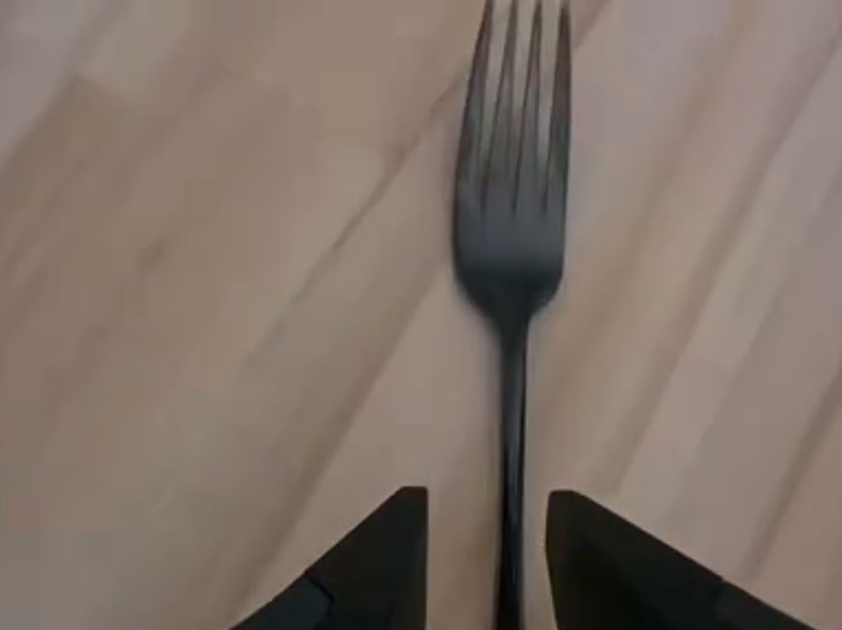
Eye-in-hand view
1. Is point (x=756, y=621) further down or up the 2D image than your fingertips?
down
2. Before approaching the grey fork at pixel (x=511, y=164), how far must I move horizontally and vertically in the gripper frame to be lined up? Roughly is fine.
1 centimeter right; 5 centimeters up
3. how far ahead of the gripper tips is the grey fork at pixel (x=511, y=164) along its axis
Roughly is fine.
7 centimeters
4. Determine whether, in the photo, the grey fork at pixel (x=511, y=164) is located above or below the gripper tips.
above
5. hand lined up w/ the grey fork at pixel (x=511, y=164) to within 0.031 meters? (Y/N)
N
